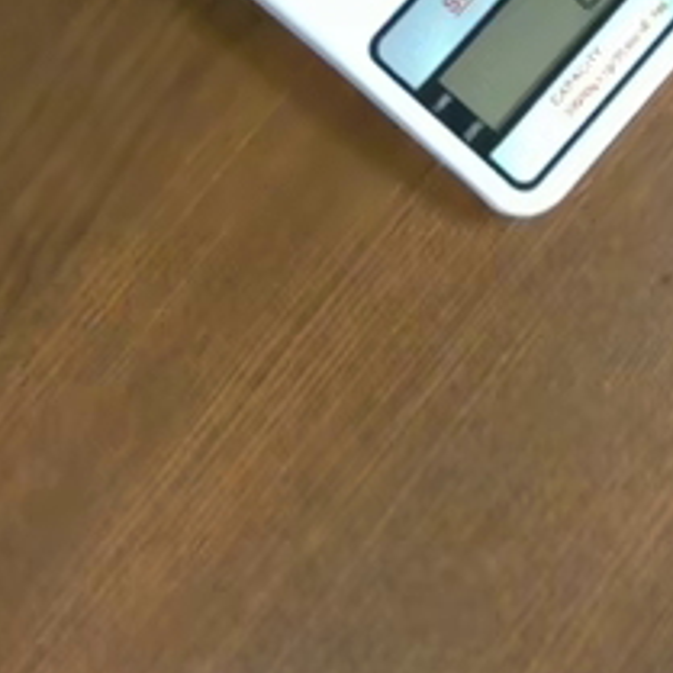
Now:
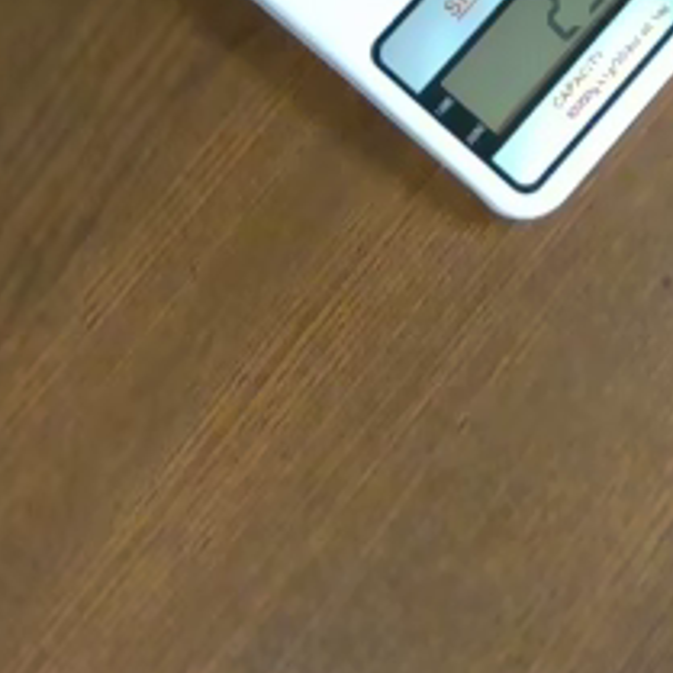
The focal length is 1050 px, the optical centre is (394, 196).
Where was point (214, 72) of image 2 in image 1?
[210, 68]
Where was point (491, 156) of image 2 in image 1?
[488, 152]
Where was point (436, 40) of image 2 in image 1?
[434, 36]
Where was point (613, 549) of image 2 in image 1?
[611, 546]
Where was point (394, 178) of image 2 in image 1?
[392, 175]
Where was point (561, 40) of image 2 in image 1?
[560, 36]
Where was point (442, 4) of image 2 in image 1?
[440, 0]
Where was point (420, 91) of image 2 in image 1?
[417, 87]
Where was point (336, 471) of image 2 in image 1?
[334, 469]
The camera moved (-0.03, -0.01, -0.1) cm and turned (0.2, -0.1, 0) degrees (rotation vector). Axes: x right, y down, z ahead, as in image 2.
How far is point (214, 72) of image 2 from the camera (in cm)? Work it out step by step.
In image 1: (210, 68)
Lens distortion: small
Corrected for the turn = (210, 68) rotated by (-0.2, 0.1, 0) degrees = (212, 72)
Disparity in x = 212 - 214 = -2 px, too small to triangulate
Estimated depth ≈ 29.2 cm
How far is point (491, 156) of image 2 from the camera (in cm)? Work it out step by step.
In image 1: (488, 152)
Lens distortion: small
Corrected for the turn = (488, 152) rotated by (-0.2, 0.1, 0) degrees = (490, 156)
Disparity in x = 490 - 491 = -1 px, too small to triangulate
Estimated depth ≈ 26.8 cm
